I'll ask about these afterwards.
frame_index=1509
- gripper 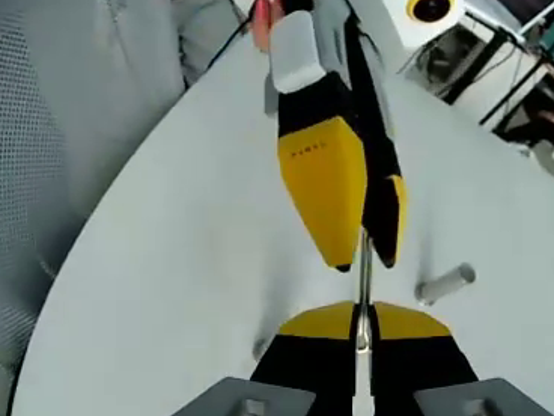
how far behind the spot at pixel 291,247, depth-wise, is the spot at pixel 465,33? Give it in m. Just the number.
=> 1.641
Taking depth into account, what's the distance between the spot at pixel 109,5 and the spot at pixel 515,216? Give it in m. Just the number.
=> 0.587
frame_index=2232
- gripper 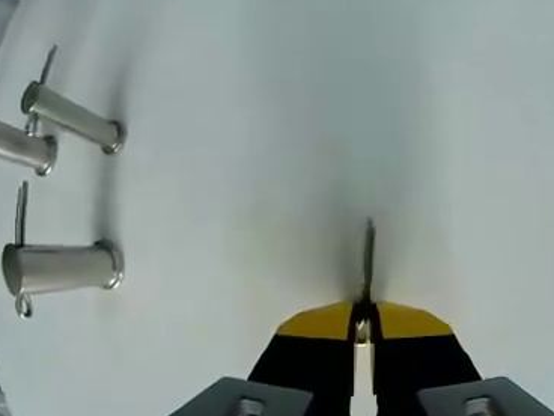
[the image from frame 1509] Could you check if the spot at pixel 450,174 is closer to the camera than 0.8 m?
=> Yes
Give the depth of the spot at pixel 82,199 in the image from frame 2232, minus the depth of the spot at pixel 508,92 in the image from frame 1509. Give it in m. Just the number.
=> -1.206
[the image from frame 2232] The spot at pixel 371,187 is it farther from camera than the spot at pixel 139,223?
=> No
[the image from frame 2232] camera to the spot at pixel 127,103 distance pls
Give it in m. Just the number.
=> 0.156
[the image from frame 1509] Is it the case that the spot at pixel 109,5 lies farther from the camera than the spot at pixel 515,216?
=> No
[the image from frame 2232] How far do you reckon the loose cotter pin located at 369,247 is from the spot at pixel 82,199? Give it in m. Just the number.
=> 0.154
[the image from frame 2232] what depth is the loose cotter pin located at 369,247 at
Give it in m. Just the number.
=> 0.125
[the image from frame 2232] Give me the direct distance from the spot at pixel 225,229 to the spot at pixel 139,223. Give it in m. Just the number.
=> 0.047
